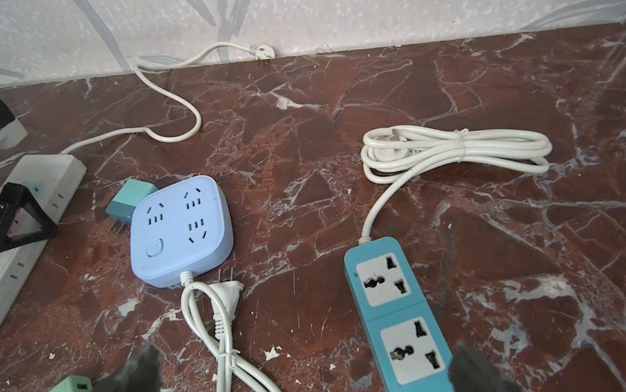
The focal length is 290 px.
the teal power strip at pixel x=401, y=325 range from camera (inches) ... 8.6
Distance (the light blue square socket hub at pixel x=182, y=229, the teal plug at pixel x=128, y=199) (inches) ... 3.6
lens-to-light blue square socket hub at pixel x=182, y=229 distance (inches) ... 11.4
